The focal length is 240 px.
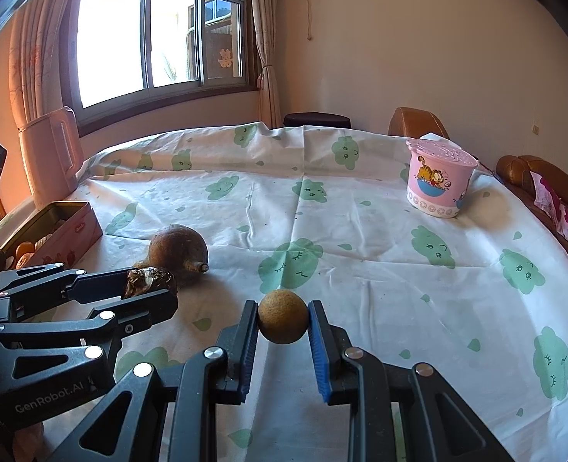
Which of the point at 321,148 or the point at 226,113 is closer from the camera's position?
the point at 321,148

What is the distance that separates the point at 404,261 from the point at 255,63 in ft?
7.815

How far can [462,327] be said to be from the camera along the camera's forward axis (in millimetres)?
132

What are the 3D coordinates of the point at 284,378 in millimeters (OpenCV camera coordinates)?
(0, 84, 116)

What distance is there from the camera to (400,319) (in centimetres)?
14.6

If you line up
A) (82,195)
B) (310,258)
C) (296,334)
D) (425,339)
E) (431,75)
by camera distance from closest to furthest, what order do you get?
(296,334)
(425,339)
(310,258)
(82,195)
(431,75)

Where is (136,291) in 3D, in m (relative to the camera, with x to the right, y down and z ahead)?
(-0.087, 0.034, 0.117)

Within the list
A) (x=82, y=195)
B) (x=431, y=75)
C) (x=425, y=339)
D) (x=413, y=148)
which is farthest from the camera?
(x=431, y=75)

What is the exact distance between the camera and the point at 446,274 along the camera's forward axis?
0.589ft

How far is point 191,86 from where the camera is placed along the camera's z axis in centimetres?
145.8

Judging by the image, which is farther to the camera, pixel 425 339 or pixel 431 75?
pixel 431 75

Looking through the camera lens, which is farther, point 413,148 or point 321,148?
point 321,148

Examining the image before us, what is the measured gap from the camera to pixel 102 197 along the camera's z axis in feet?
1.075

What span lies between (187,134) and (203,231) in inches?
10.74

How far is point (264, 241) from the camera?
8.60 inches

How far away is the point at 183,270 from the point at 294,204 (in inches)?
6.16

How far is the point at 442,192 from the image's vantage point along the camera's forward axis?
0.242m

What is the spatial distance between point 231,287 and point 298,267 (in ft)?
0.185

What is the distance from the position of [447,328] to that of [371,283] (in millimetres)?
73

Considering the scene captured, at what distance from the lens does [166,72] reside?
124.0cm

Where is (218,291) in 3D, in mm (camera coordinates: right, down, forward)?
(-50, 45, 172)

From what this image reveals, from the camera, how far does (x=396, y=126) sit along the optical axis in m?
1.238

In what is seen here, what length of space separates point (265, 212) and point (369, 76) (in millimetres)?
2297
